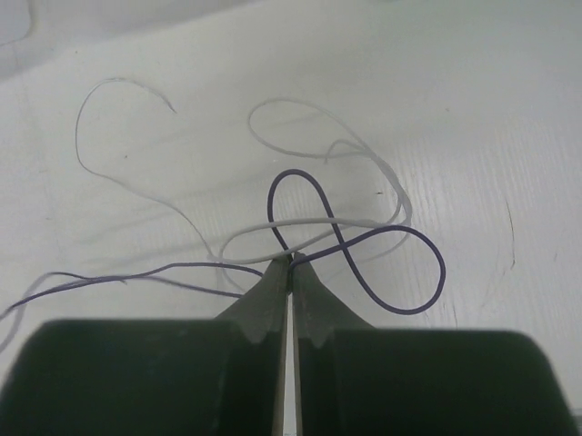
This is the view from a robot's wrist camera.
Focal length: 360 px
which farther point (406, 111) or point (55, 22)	point (55, 22)
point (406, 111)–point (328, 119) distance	5.7 centimeters
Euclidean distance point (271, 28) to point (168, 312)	24.7 centimeters
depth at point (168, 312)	30.4 centimeters
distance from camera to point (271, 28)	27.3 centimeters
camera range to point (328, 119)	26.9 centimeters
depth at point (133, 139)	30.0 centimeters
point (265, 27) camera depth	27.4 centimeters
